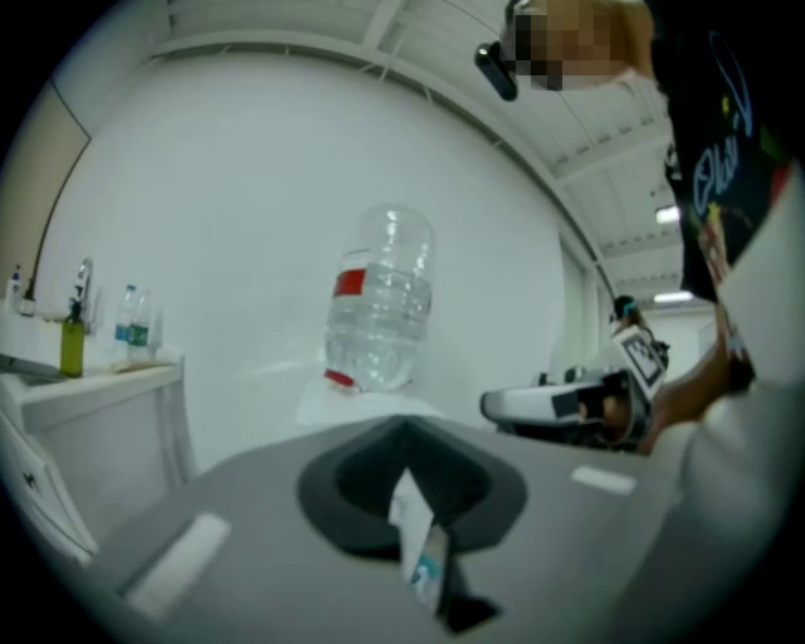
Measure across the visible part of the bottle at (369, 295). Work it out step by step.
Physical size ≈ 21.3 cm
Opposite edges: (335, 288), (429, 308)
Size in the image = √((429 − 335)² + (308 − 288)²) = 96 px
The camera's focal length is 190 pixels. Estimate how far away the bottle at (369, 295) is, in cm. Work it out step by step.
Distance from the camera = focal length × physical size ÷ size in the image = 190 × 21.3 ÷ 96 = 42.2 cm
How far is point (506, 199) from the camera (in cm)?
111.4
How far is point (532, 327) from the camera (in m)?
1.14
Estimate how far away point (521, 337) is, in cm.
105.9
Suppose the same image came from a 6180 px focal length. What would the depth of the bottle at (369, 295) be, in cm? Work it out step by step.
Distance from the camera = focal length × physical size ÷ size in the image = 6180 × 21.3 ÷ 96 = 1371.2 cm
